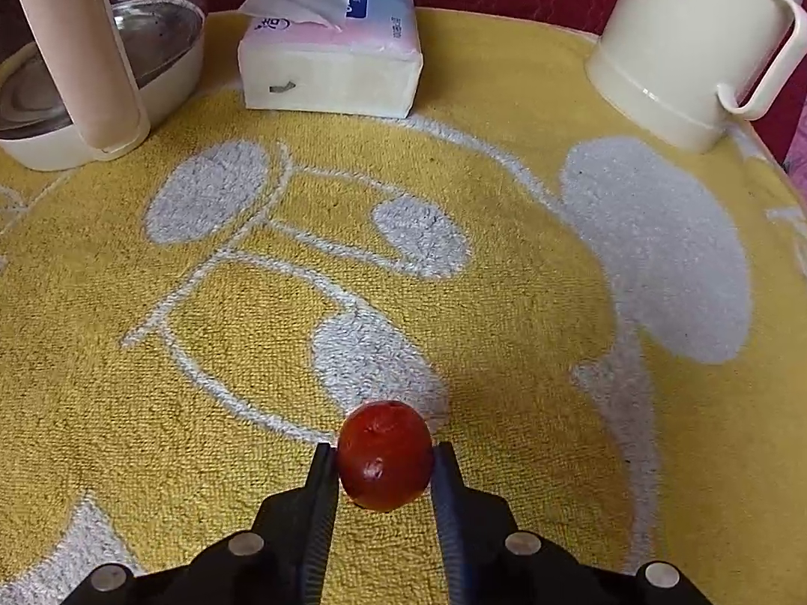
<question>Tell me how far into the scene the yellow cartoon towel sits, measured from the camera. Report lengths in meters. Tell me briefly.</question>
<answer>The depth is 0.148 m.</answer>
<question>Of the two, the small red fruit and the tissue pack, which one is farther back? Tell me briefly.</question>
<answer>the tissue pack</answer>
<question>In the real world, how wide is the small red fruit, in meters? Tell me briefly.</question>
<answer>I'd estimate 0.025 m.</answer>
